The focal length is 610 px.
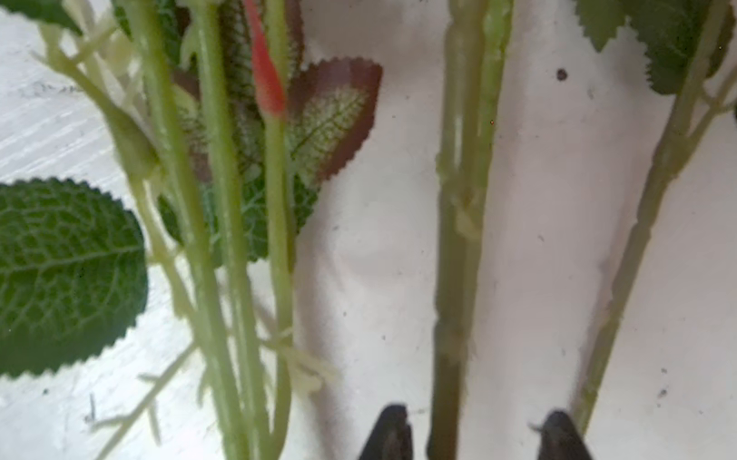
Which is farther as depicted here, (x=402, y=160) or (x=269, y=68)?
(x=402, y=160)

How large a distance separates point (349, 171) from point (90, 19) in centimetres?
5.7

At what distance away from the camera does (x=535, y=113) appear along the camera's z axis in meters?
0.129

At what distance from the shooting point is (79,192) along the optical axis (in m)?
0.117

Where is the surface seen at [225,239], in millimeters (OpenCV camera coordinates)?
(-24, 0, 113)

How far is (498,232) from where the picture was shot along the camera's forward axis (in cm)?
13.6

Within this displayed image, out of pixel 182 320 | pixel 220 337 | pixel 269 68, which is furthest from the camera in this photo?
pixel 182 320

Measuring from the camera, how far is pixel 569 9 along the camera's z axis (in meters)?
0.123

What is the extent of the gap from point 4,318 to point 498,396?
3.81 inches

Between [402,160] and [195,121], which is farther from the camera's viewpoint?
[402,160]

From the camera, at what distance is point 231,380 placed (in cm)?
12.1

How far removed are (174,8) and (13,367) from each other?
0.183 ft

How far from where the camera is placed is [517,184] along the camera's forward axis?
133mm

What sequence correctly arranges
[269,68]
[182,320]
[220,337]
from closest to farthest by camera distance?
[269,68] < [220,337] < [182,320]

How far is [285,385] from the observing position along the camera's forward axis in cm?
13.2

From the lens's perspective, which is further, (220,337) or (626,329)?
(626,329)

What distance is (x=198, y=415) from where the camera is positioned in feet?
0.480

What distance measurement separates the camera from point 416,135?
0.425 ft

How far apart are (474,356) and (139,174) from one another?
79 mm

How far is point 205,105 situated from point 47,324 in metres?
0.039

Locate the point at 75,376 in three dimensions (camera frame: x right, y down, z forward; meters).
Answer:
(-0.057, 0.026, 0.143)

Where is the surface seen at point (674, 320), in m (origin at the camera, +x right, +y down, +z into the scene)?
(0.074, 0.020, 0.143)

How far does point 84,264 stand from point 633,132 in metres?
0.111
